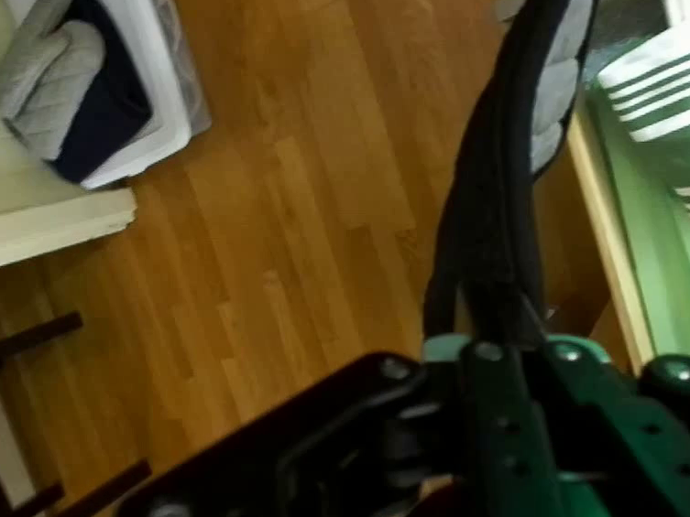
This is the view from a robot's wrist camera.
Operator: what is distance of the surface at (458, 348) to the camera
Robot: 138 millimeters.
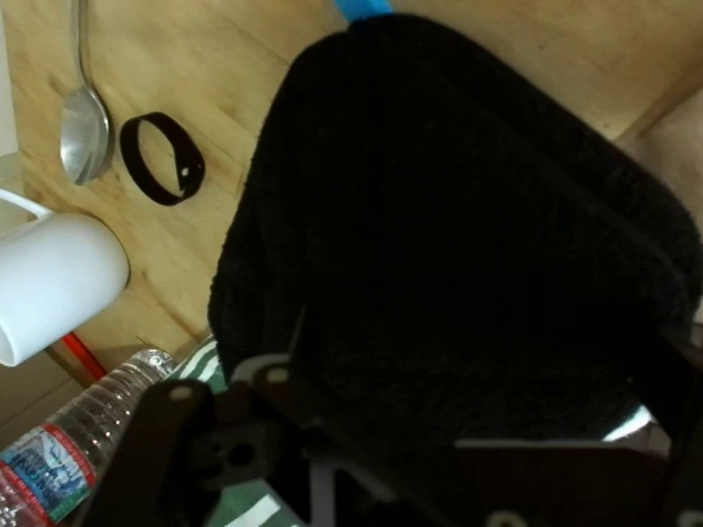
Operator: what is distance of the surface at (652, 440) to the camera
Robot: 217 millimeters.
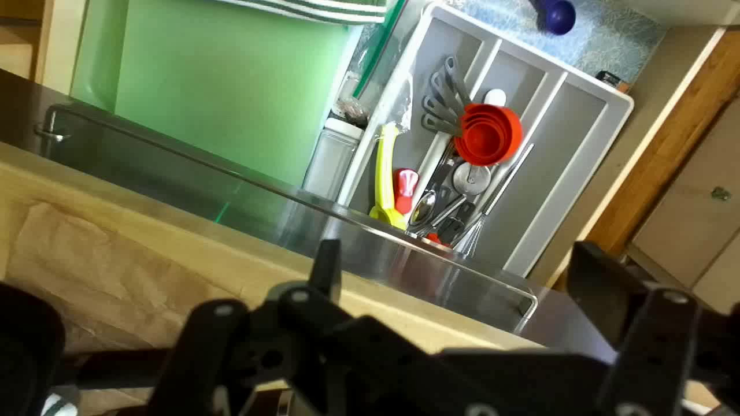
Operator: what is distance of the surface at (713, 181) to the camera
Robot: 1163 millimeters.
